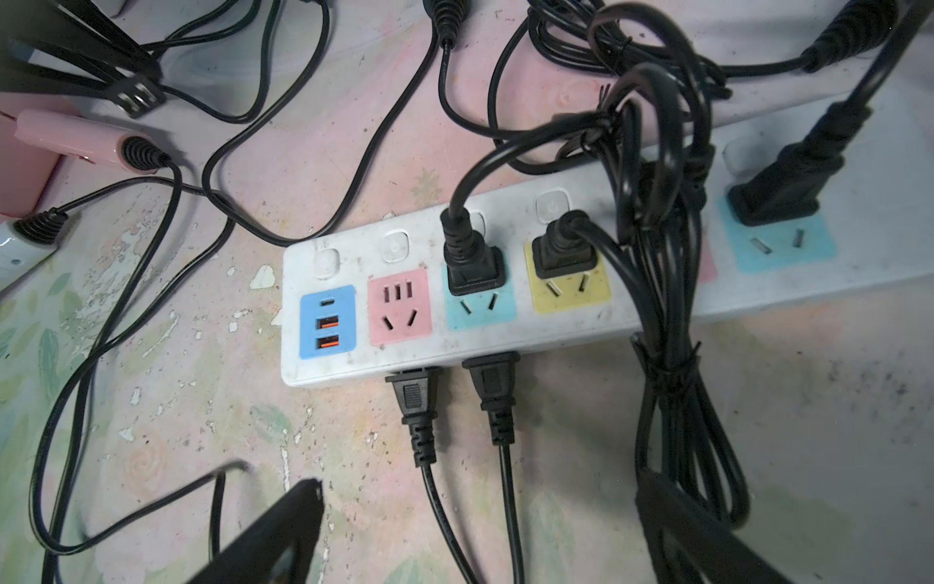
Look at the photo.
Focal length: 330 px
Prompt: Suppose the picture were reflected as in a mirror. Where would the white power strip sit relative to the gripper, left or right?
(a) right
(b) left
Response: (a) right

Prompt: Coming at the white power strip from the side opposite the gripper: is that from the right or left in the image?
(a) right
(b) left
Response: (b) left

